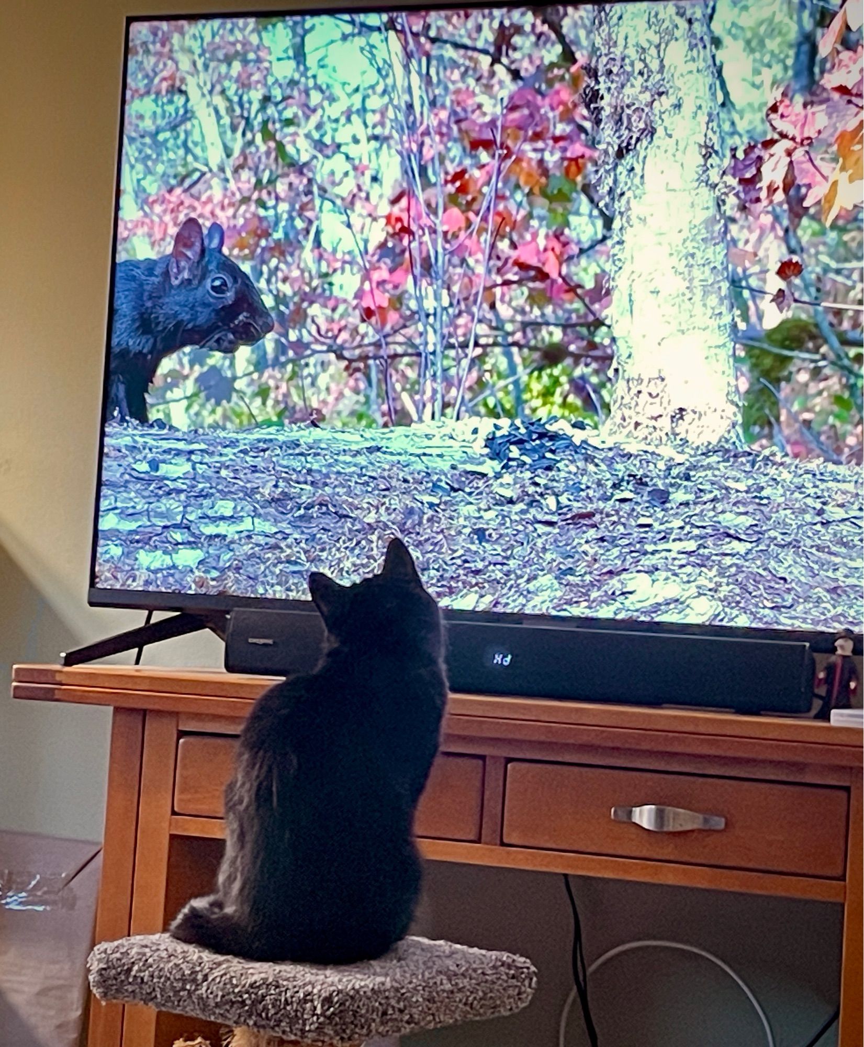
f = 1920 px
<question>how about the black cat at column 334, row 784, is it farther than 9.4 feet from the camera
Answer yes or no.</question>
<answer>no</answer>
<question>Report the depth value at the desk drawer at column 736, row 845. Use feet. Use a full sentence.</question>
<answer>Measured from the camera, the desk drawer at column 736, row 845 is 7.2 feet away.</answer>
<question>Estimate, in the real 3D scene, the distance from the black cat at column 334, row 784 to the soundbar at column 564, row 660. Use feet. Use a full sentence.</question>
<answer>Measured in 3D, the distance from the black cat at column 334, row 784 to the soundbar at column 564, row 660 is 1.6 feet.</answer>
